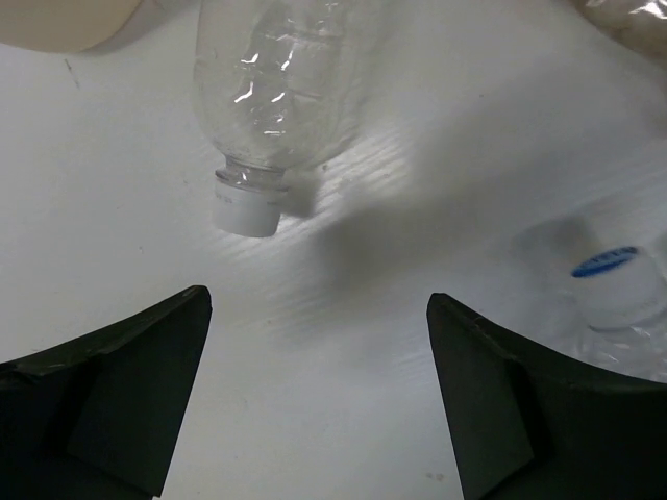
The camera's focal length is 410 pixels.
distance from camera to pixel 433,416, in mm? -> 216 mm.
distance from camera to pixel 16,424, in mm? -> 62 mm.
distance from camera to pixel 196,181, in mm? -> 220 mm.
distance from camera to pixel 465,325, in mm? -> 106 mm.
